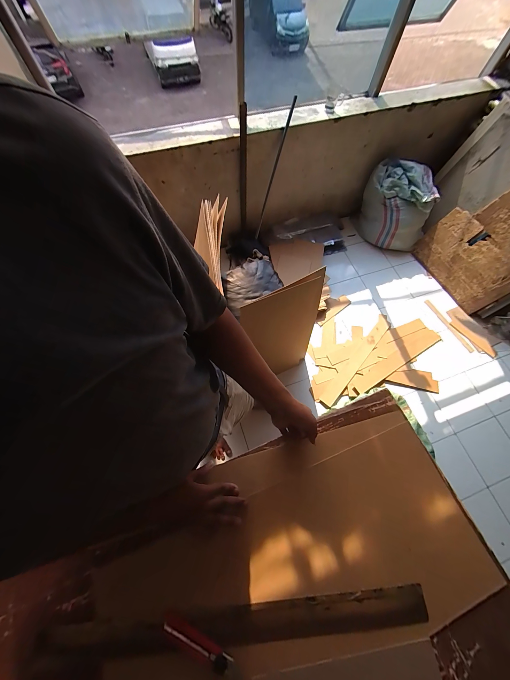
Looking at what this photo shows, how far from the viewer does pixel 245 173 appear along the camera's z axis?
5.243 feet

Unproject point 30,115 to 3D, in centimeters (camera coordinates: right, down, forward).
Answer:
(-12.9, -12.9, 13.9)

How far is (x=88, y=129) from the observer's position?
0.538 feet

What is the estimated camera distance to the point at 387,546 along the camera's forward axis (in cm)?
51.8

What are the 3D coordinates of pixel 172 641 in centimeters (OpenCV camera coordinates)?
(-15.1, 55.5, 44.4)

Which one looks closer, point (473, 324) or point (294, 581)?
point (294, 581)

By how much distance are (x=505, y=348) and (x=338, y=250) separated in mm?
1424

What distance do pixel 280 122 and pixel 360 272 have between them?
128.0 centimetres

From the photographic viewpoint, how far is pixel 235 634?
0.454m

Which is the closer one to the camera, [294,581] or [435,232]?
[294,581]

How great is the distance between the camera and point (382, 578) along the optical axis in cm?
49.2

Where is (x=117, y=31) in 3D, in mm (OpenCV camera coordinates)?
(-943, -2117, 1658)

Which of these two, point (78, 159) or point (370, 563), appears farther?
point (370, 563)

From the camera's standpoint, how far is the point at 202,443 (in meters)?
0.423

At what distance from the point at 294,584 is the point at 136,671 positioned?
318 mm

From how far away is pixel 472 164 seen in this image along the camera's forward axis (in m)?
1.751

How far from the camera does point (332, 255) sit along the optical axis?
2064 mm

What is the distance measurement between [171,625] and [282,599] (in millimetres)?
213

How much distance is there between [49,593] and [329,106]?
7.704 feet

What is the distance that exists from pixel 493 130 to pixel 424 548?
2492 mm

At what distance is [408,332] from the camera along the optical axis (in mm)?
1757

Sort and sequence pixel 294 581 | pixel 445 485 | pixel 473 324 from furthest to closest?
pixel 473 324
pixel 445 485
pixel 294 581

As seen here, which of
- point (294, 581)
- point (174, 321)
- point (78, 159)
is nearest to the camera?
point (78, 159)
